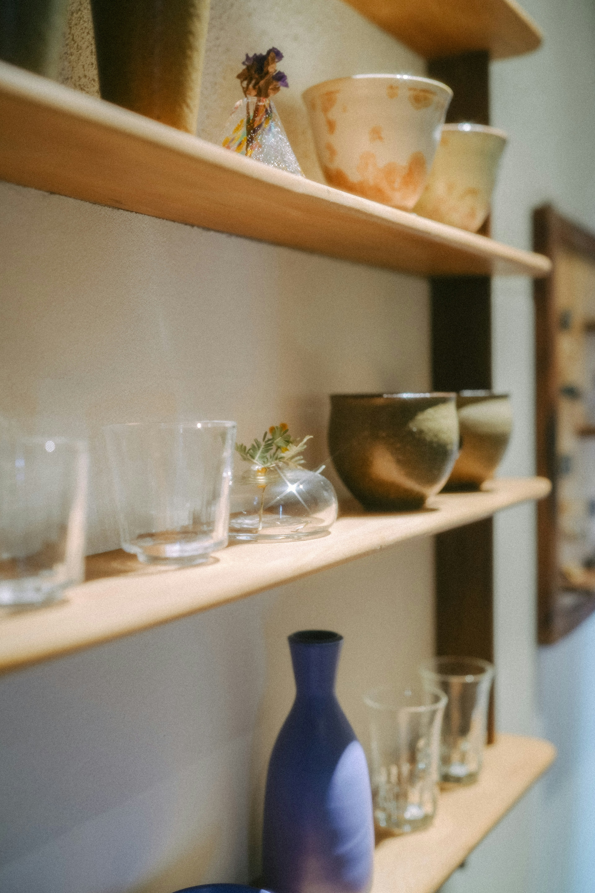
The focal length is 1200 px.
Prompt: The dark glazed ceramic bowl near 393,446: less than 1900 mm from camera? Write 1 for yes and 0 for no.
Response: 1

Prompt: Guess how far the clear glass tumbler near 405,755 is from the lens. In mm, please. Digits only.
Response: 890

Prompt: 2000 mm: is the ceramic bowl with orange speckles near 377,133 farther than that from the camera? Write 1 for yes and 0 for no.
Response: 0

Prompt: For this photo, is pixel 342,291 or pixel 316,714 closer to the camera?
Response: pixel 316,714

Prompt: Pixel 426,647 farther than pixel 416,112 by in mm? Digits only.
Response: 283

